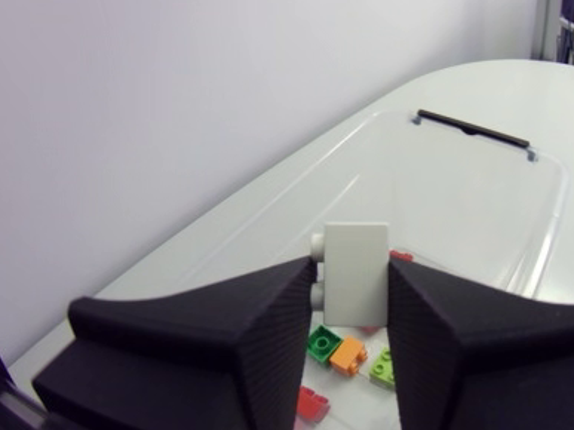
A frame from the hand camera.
distance from camera to point (321, 389): 12 inches
farther of point (416, 220) and point (189, 153): point (189, 153)
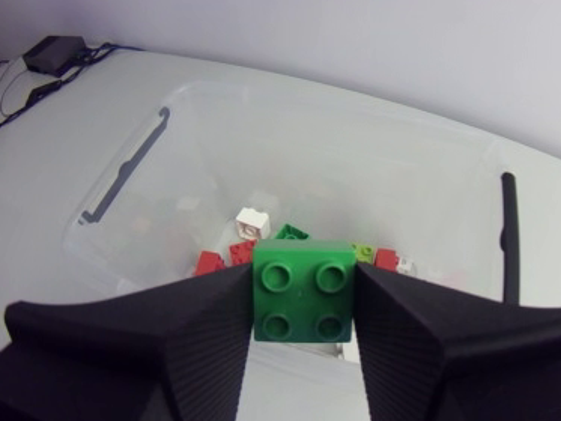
distance from camera to point (30, 289): 15 inches
farther of point (266, 184) and point (48, 128): point (48, 128)
